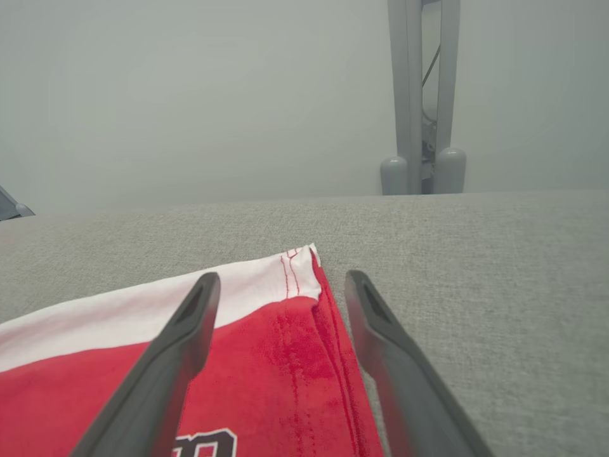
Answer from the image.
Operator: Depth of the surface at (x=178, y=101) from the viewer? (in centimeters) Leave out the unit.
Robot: 52.1
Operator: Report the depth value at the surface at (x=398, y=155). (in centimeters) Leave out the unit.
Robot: 48.2
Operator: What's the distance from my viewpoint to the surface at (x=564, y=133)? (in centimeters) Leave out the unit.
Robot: 41.2
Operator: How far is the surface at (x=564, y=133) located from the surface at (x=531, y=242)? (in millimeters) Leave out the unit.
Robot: 341
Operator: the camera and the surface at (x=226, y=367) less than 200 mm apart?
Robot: yes
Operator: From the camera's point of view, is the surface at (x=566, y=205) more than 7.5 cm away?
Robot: yes
